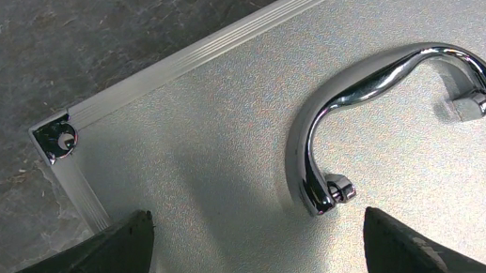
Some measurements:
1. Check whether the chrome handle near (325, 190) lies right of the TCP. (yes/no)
Yes.
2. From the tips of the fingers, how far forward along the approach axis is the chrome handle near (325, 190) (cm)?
Approximately 1.2 cm.
